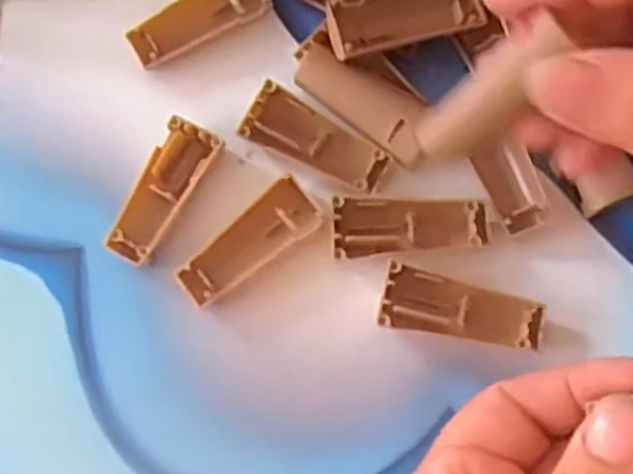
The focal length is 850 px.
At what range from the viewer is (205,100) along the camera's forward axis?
30.0cm

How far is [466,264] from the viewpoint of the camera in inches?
10.47

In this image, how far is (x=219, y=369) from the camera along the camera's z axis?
26.8cm

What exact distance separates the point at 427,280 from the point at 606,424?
72 mm

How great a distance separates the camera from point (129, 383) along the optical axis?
10.58 inches

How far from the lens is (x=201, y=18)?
11.81 inches

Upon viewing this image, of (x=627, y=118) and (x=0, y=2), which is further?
(x=0, y=2)

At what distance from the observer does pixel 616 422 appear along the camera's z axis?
211 millimetres

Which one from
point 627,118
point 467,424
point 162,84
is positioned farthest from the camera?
point 162,84

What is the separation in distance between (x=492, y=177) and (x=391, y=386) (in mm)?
73

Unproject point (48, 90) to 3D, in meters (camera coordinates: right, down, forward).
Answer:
(-0.096, -0.052, 0.302)

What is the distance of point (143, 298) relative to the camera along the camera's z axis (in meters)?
0.28

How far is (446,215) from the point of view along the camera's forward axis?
0.27m

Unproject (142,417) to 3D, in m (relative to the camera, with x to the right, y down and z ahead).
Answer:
(-0.054, 0.056, 0.266)

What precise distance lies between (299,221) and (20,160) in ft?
0.33

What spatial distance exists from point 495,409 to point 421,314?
4.0 cm

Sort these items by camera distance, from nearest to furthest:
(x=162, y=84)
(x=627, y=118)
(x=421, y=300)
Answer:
(x=627, y=118) → (x=421, y=300) → (x=162, y=84)

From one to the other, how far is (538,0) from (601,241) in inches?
4.18

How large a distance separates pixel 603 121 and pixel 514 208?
0.09 metres

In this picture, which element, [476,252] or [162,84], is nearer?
[476,252]

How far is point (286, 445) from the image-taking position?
0.864 ft

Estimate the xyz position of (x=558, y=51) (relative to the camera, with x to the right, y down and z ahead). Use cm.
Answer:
(5.3, -4.1, 18.8)

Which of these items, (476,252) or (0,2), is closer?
(476,252)
